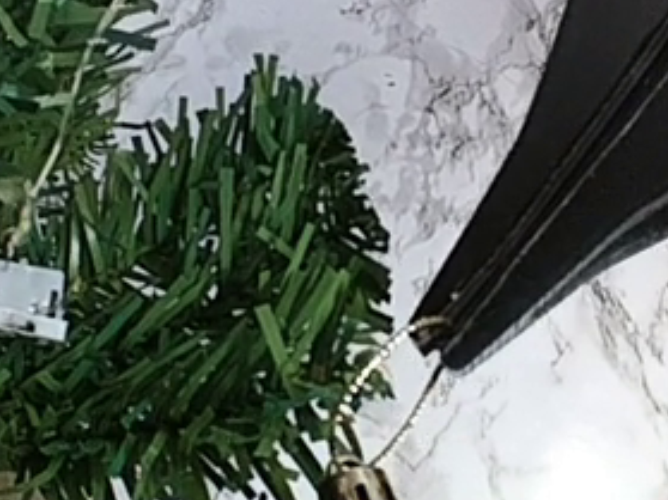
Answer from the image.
Guess how far pixel (401, 190) is from the lens. (Unit: mm) Don't use digits.
Answer: four hundred nine millimetres
Guess how far pixel (75, 412) is from the lens. (Unit: mm) Don't use digits.
Answer: one hundred forty-eight millimetres
Guess how far pixel (506, 218) is from the lens. (Unit: mm) Don't use digits.
Answer: one hundred ten millimetres
